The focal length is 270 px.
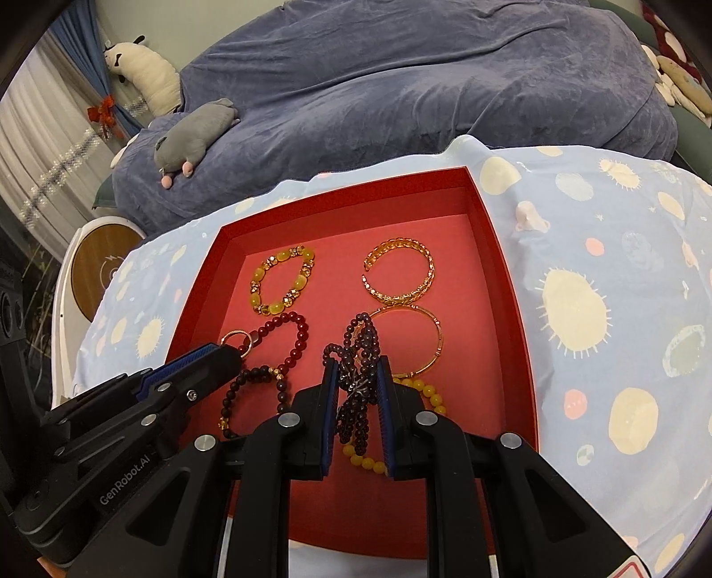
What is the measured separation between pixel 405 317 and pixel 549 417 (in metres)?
0.12

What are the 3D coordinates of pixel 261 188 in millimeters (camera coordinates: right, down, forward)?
(-301, -350, 783)

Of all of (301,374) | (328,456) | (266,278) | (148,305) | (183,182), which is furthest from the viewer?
(183,182)

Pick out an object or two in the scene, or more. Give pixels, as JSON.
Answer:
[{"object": "bunched purple bead strand", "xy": [358, 356]}]

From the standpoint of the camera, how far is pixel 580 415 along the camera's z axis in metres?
0.11

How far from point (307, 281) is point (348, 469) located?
0.15m

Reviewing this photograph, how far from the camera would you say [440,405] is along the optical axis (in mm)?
146

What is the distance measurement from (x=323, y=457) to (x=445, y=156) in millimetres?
318

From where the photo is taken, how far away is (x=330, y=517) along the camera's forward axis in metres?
0.13

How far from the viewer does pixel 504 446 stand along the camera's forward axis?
0.06 metres

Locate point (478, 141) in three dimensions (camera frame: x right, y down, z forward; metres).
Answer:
(0.133, -0.174, 0.247)

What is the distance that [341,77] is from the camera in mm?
792

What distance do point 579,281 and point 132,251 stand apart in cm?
79.1

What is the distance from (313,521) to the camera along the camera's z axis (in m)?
0.13

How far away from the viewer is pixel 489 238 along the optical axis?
0.504 feet

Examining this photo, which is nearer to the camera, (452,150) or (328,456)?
(328,456)

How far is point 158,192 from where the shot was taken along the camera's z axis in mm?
831

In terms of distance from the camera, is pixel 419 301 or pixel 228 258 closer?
pixel 419 301
